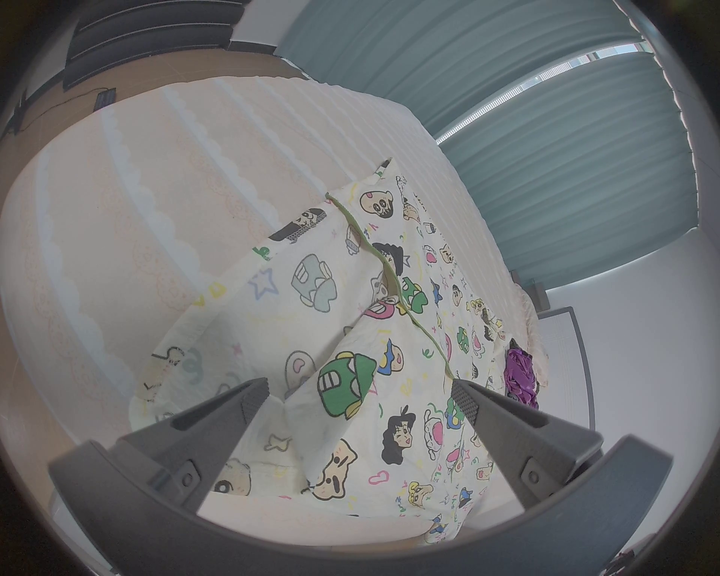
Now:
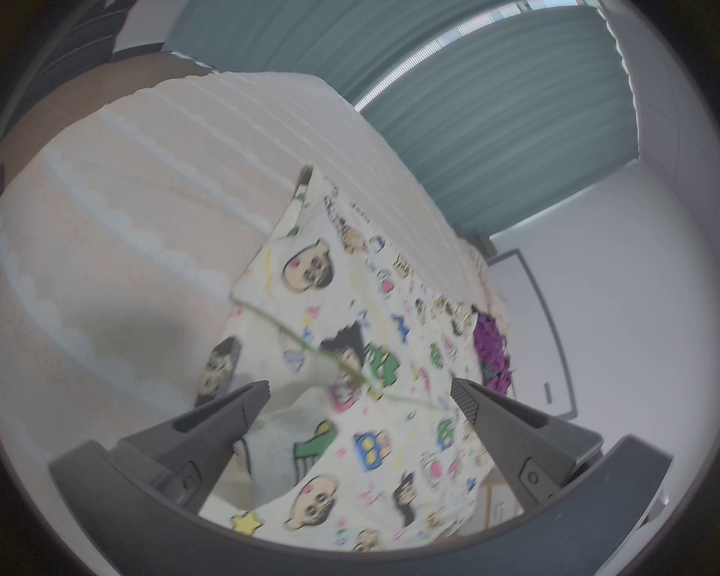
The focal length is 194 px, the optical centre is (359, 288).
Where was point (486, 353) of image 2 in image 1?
[514, 384]
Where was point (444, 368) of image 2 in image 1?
[468, 357]
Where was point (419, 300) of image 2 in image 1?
[456, 287]
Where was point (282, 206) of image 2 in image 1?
[366, 174]
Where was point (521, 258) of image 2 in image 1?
[573, 316]
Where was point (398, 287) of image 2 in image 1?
[440, 265]
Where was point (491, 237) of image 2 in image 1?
[547, 291]
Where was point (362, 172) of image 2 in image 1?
[428, 183]
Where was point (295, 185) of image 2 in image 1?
[377, 167]
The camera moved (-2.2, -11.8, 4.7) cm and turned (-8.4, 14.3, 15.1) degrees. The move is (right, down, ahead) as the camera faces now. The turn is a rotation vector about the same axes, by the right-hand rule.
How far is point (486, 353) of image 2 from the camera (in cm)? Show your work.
Same point in image 1: (514, 384)
Lens distortion: too large to triangulate
Estimated depth ~ 56.3 cm
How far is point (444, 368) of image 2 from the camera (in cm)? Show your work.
Same point in image 1: (468, 357)
Lens distortion: too large to triangulate
Estimated depth ~ 32.5 cm
